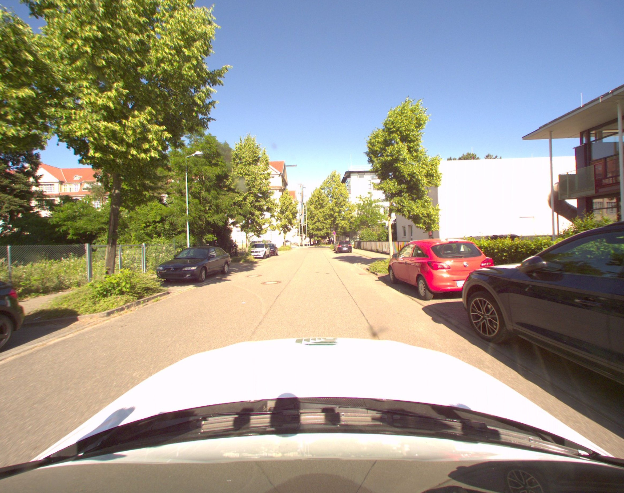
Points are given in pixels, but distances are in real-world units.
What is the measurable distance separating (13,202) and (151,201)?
2579 cm

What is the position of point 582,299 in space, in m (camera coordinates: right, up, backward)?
(2.50, -0.48, -2.40)

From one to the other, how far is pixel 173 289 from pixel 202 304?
3174 millimetres

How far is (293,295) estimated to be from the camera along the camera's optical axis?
727 cm

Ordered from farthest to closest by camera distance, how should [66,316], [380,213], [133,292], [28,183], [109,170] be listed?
[380,213], [28,183], [133,292], [66,316], [109,170]

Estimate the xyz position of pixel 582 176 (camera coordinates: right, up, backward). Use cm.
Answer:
(1344, 345, -1271)

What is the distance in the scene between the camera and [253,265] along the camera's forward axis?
58.4 feet

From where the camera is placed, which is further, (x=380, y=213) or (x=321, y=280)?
(x=380, y=213)

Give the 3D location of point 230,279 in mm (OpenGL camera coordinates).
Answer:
(-3499, -1381, -11121)

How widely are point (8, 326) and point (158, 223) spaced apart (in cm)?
1698

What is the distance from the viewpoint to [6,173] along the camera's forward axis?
23575 mm

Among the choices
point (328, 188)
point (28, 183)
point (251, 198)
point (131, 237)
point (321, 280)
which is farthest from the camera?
point (328, 188)

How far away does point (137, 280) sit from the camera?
7.53m

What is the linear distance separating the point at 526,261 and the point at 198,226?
20.3 metres

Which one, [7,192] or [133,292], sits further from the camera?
[7,192]

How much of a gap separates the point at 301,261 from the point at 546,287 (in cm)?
1648

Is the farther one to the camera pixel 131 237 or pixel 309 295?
pixel 131 237

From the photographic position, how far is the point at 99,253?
15905mm

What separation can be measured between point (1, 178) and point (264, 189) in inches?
1129

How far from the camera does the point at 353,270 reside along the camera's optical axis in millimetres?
12913

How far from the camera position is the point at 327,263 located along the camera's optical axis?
1724 cm

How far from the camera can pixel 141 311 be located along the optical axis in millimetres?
6309

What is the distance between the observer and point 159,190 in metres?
8.94
